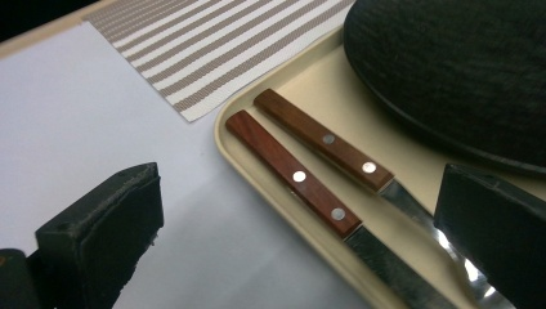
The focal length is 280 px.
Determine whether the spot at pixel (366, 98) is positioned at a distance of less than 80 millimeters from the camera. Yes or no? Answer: No
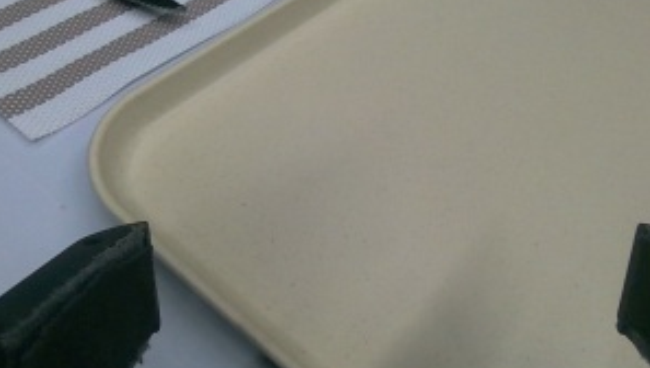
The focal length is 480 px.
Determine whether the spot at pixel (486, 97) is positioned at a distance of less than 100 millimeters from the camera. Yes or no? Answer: No
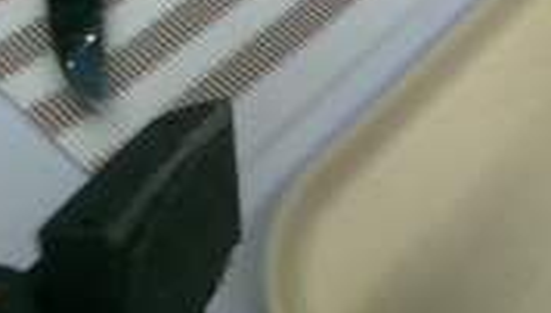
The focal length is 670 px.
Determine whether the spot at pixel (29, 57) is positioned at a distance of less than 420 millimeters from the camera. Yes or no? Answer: Yes
